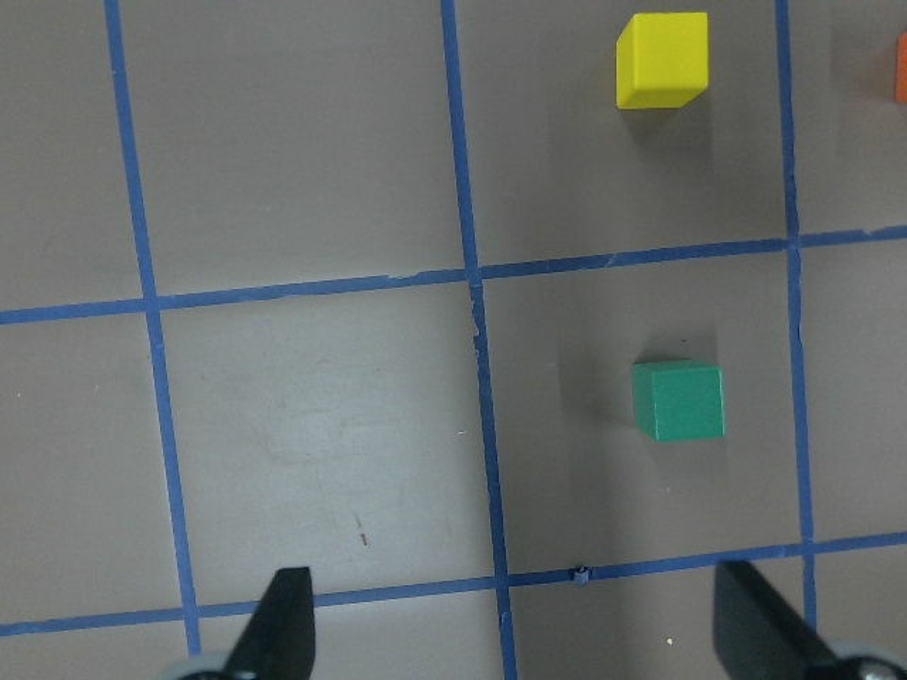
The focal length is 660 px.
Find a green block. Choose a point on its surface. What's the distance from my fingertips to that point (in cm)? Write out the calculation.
Where the fingertips would meet: at (508, 578), depth ~ 16.0 cm
Green block: at (678, 395), depth ~ 44.8 cm
Ahead = object depth - fingertip depth = 44.8 - 16.0 = 28.8 cm
Right of the fingertips ~ 13.8 cm
Down from the fingertips ~ -2.1 cm
Total distance = sqrt(ahead**2 + right**2 + down**2) = sqrt(28.8**2 + 13.8**2 + (-2.1)**2) = 32.0 cm
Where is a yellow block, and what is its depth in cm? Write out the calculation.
Location: (662, 48)
Opposite edges: (617, 60), (707, 60)
Apparent size = 707 - 617 = 90 px
Actual size ~ 5.9 cm
Depth = focal length * actual size / apparent size = 660 * 5.9 / 90 = 43.3 cm
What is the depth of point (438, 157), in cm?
47.9
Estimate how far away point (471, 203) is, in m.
0.482
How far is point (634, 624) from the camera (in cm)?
51.1
